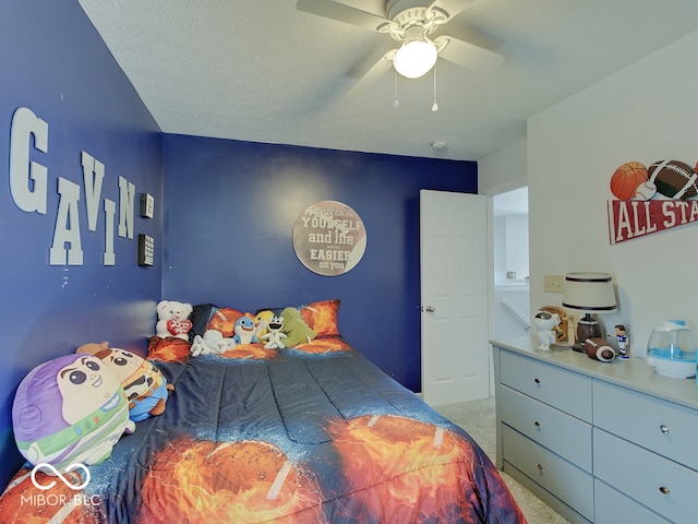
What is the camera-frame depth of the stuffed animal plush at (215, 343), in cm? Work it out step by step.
Edge pixels: (190, 348), (236, 344)
True span parallel to the image plane ≈ 32.1 cm
Span in the image = √((236 - 190)² + (348 - 344)²) = 46 px
Focal length ≈ 350 px
Distance = focal length · true span / span in the image = 350 · 32.1 / 46 = 244.2 cm
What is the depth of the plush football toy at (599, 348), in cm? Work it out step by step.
Edge pixels: (583, 344), (615, 355)
True span parallel to the image plane ≈ 17.3 cm
Span in the image = √((615 - 583)² + (355 - 344)²) = 34 px
Distance = focal length · true span / span in the image = 350 · 17.3 / 34 = 178.1 cm
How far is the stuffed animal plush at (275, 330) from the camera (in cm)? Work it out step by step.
Edge pixels: (274, 315), (273, 349)
True span parallel to the image plane ≈ 25.0 cm
Span in the image = √((274 - 273)² + (349 - 315)²) = 34 px
Distance = focal length · true span / span in the image = 350 · 25.0 / 34 = 257.4 cm
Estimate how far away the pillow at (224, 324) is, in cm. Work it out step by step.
Edge pixels: (206, 323), (233, 333)
True span parallel to the image plane ≈ 21.5 cm
Span in the image = √((233 - 206)² + (333 - 323)²) = 29 px
Distance = focal length · true span / span in the image = 350 · 21.5 / 29 = 259.5 cm
